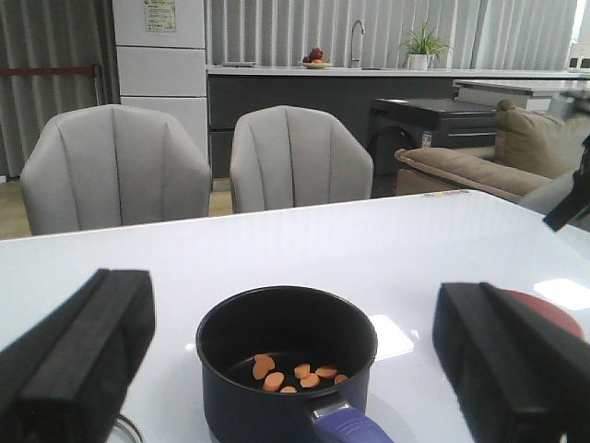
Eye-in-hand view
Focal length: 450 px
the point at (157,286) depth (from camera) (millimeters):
665
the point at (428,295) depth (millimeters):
665
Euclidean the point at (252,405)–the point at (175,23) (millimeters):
2919
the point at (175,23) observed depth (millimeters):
2878
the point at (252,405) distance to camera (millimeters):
358
